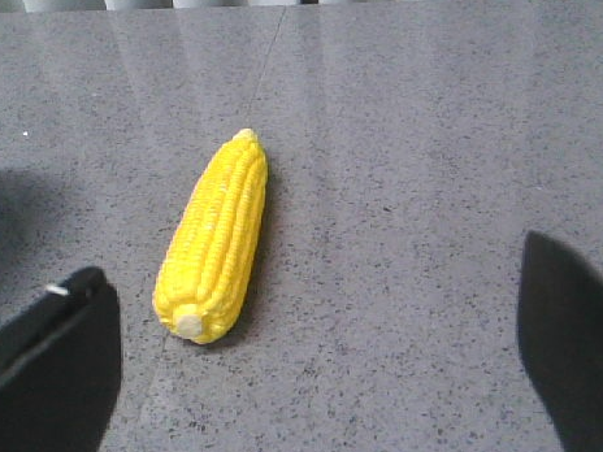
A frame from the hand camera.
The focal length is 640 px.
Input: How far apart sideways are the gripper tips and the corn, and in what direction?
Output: 5.9 cm to the left
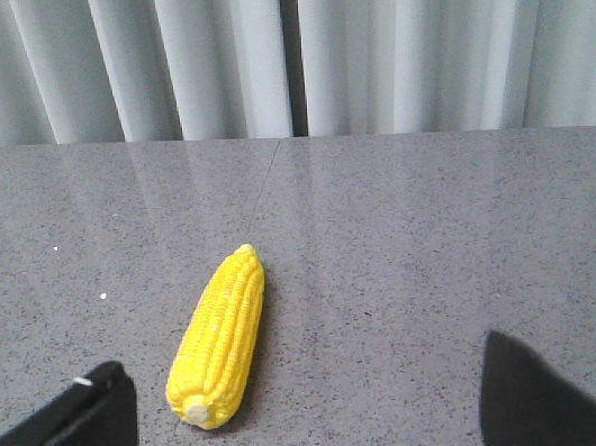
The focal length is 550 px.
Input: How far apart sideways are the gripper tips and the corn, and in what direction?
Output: 5.8 cm to the left
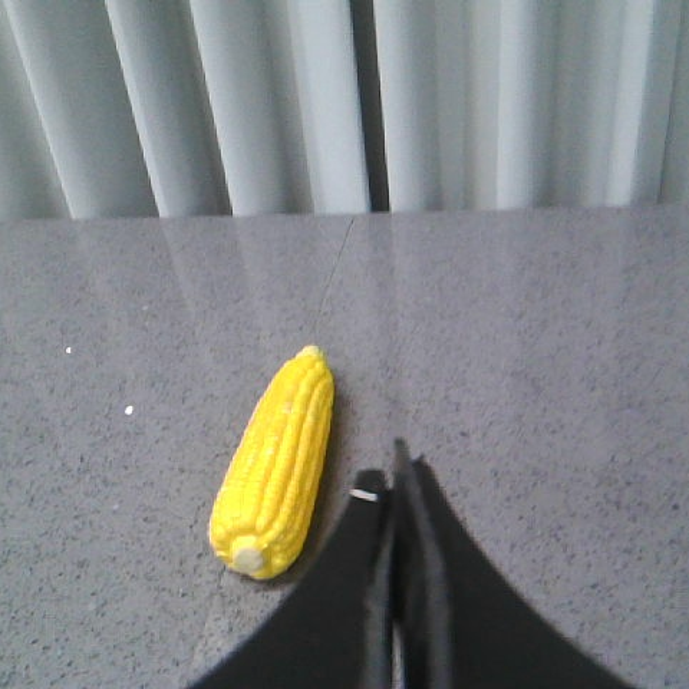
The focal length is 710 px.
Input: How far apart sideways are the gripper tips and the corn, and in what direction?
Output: 6.1 cm to the left
